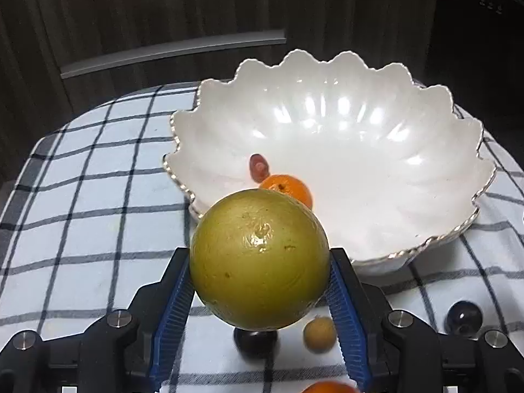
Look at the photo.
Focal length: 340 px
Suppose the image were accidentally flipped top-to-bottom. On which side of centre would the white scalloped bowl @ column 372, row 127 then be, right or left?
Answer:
right
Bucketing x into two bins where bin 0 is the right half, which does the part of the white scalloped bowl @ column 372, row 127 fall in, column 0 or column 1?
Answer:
column 0
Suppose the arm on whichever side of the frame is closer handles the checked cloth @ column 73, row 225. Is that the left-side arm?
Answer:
yes
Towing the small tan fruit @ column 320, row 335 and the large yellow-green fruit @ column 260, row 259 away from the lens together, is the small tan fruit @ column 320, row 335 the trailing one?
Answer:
no
